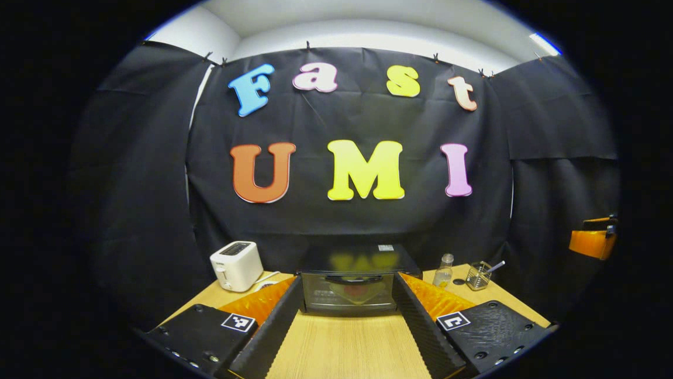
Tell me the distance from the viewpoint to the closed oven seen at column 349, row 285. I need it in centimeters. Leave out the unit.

36.8

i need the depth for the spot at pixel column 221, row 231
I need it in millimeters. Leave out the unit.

724

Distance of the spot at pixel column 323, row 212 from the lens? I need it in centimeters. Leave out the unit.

74.9

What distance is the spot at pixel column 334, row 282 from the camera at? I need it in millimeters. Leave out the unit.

381

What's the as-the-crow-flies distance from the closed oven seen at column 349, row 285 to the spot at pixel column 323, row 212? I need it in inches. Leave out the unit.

16.2

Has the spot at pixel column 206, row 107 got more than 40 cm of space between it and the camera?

Yes.

